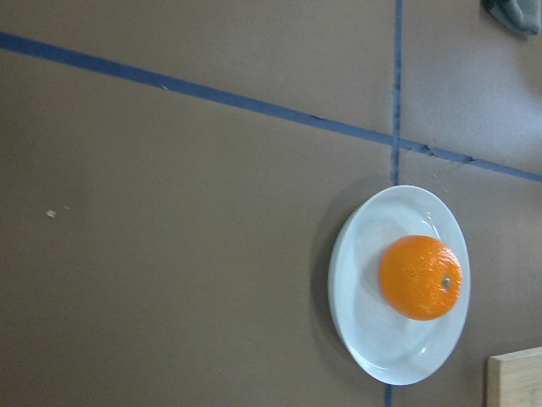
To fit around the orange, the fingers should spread 80 mm.
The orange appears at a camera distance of 361 mm.
